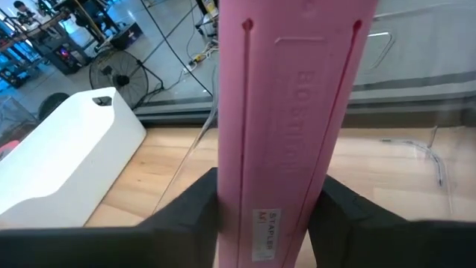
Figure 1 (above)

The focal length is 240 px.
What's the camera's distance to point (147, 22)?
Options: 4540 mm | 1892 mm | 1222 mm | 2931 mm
4540 mm
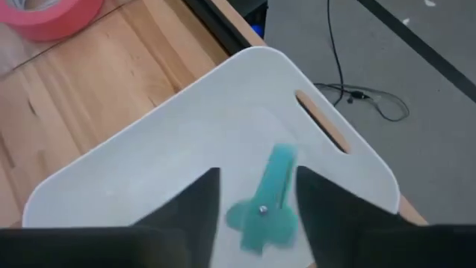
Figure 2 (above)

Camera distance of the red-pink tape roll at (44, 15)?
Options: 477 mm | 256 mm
256 mm
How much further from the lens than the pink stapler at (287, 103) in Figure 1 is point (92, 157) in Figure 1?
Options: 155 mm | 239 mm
239 mm
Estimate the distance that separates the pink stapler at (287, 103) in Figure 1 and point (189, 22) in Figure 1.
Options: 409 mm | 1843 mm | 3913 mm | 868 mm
3913 mm
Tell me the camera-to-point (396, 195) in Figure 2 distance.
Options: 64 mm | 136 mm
136 mm
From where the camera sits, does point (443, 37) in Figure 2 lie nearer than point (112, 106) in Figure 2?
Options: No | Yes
No
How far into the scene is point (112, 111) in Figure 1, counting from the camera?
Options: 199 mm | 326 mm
326 mm
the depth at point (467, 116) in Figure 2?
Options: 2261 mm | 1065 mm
1065 mm
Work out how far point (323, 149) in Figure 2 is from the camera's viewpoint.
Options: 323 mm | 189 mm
189 mm
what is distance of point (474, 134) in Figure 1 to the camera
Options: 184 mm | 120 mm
184 mm
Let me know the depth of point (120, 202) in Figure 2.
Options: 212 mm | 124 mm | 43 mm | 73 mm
212 mm
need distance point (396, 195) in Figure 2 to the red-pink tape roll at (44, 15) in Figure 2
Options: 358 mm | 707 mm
358 mm
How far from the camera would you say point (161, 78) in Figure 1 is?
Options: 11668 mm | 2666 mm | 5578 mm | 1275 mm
2666 mm
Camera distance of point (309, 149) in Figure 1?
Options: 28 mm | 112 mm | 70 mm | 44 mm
70 mm
